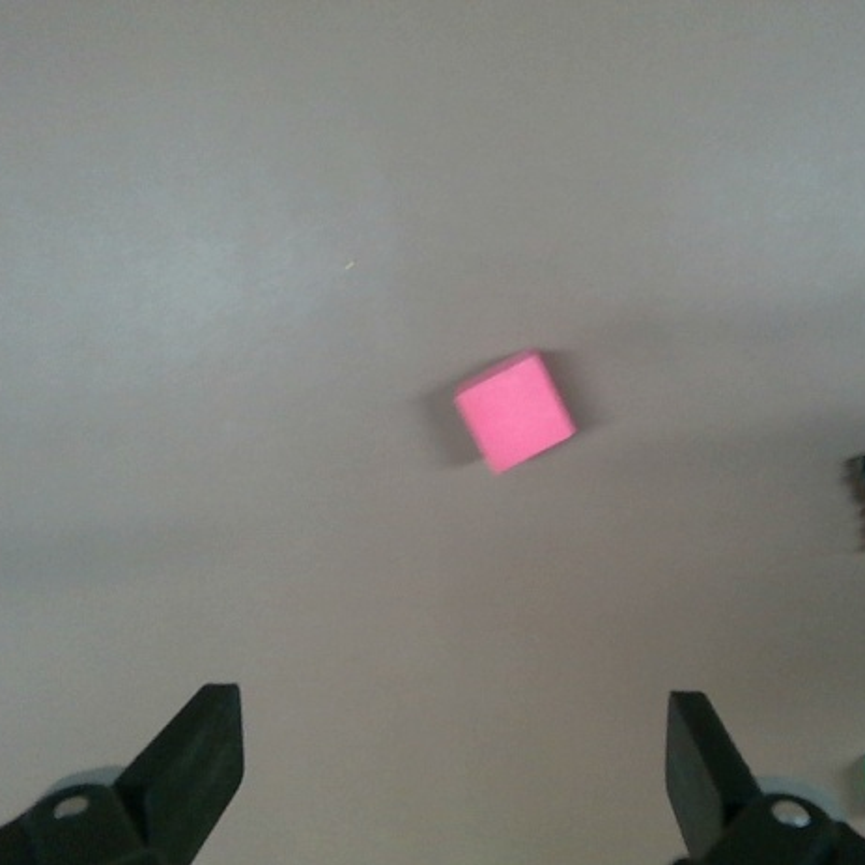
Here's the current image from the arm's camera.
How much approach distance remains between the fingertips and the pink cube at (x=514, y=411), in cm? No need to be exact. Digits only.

32

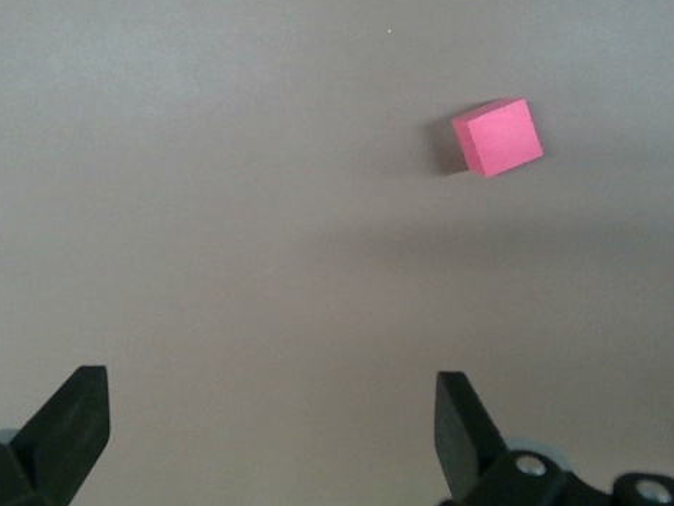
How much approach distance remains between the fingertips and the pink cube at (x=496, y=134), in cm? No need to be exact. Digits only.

38

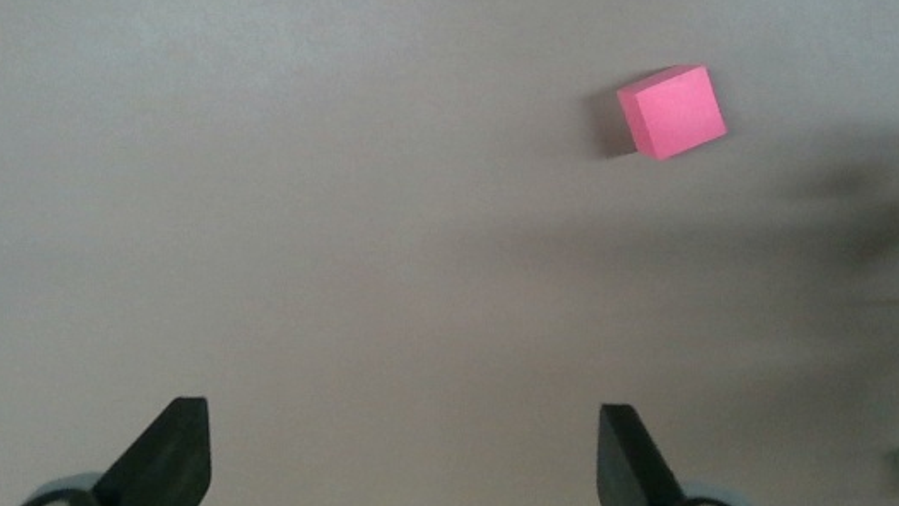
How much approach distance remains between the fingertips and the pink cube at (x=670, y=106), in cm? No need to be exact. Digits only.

38

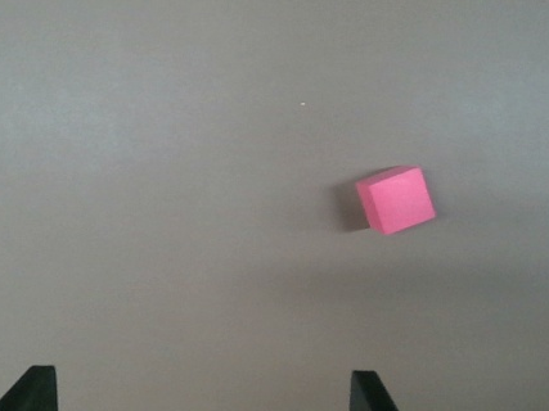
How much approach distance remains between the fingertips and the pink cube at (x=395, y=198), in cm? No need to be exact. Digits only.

39

